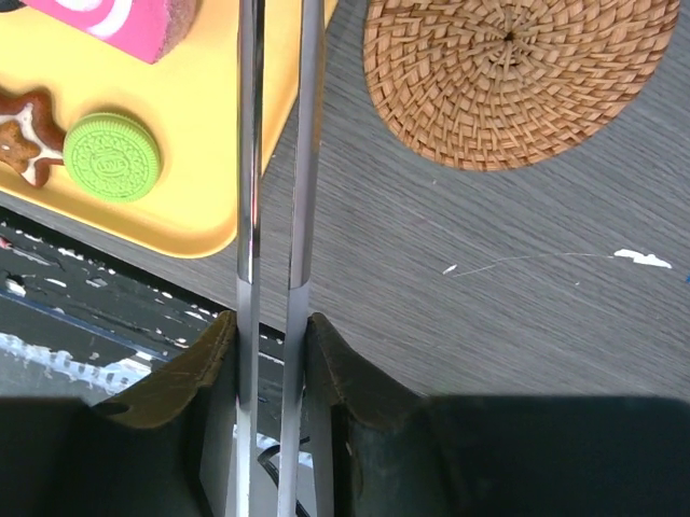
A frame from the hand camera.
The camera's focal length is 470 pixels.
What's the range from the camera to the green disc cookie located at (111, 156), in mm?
218 mm.
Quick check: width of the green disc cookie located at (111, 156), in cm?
Approximately 4.4 cm.
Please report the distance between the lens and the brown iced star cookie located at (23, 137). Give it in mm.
Roughly 215 mm from the viewpoint.
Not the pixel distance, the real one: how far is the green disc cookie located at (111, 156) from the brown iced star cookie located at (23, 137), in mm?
Somewhere around 42 mm.
